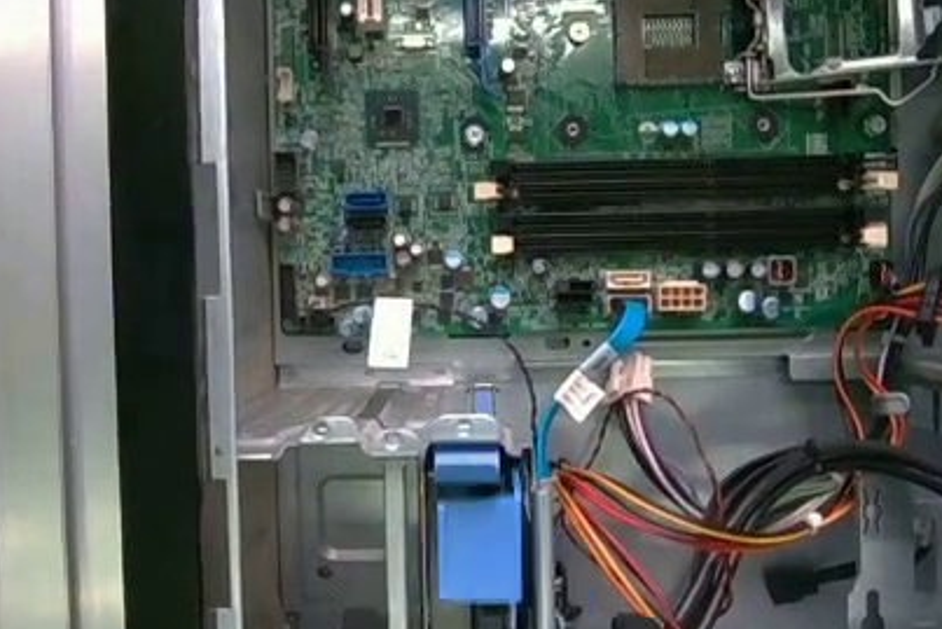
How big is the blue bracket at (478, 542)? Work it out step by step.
Physical span ≈ 4.1 cm
Endpoints: (478, 443), (478, 604)
Span in the image = 604 − 443 = 161 px
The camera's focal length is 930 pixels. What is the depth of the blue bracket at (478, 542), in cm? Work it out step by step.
Distance = focal length × physical span / span in the image = 930 × 4.1 / 161 = 23.7 cm
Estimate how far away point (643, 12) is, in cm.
36.2
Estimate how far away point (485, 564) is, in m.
0.231
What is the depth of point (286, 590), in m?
0.387
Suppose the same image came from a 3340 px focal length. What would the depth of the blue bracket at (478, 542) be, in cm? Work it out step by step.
Distance = focal length × physical span / span in the image = 3340 × 4.1 / 161 = 85.1 cm
